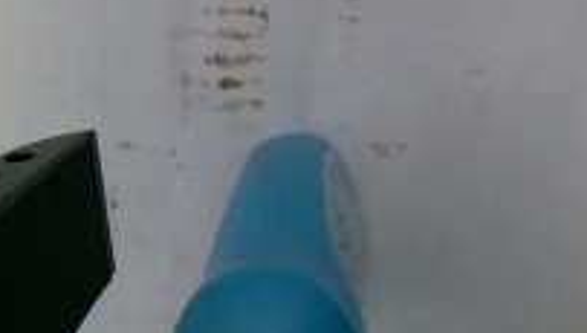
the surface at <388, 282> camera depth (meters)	0.331
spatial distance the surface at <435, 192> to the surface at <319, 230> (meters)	0.131
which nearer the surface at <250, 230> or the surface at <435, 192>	surface at <250, 230>
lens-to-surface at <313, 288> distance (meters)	0.162
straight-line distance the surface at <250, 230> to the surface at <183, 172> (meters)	0.134
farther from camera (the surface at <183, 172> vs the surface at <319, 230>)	surface at <183, 172>
